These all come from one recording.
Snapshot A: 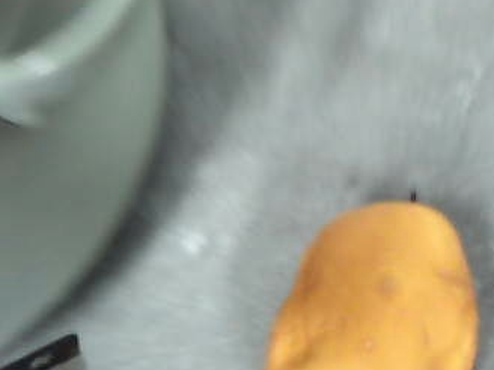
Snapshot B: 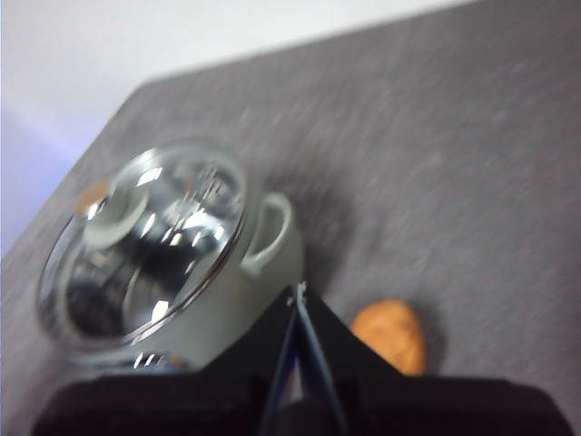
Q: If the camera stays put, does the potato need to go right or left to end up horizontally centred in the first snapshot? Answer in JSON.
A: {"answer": "left"}
